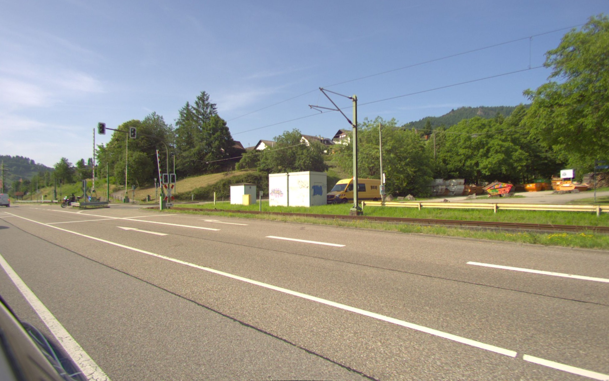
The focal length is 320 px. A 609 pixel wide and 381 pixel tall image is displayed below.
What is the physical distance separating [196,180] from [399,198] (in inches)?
1901

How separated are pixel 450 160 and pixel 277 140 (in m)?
35.6

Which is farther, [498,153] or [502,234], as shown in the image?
[498,153]

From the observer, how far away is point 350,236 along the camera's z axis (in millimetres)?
10428

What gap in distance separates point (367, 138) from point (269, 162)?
96.1 ft

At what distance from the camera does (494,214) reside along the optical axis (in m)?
16.4

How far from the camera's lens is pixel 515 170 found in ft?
186

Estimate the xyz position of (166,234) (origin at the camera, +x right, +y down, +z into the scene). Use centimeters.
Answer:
(-511, 167, 1217)

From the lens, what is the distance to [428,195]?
48.0m

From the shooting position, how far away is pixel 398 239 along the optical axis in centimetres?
982

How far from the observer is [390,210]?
20476 mm

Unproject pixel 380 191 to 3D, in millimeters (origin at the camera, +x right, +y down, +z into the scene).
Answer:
(8158, 201, 31848)

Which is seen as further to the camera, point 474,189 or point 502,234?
point 474,189

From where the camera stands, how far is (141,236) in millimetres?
11654

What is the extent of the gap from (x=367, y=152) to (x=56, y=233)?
1484 inches

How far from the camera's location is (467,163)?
5760cm

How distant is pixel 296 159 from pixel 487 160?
3700 cm

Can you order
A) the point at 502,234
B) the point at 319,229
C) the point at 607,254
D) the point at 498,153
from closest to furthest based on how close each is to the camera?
the point at 607,254
the point at 502,234
the point at 319,229
the point at 498,153

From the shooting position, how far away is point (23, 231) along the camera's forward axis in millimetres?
14493

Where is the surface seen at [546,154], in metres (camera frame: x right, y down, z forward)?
(47.27, -6.45, 60.52)

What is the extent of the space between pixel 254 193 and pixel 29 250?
27.2m

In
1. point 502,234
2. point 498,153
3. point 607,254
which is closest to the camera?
point 607,254

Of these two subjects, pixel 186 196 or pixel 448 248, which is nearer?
pixel 448 248
